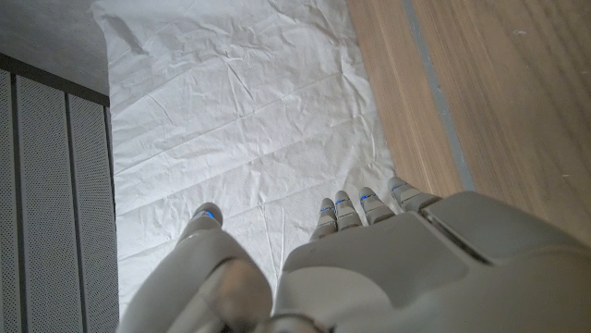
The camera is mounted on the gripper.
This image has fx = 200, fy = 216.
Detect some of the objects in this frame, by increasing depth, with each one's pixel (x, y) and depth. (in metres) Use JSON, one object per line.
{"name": "white cloth sheet", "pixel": [260, 111], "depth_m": 0.553}
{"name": "gray perforated panel", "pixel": [91, 166], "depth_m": 1.189}

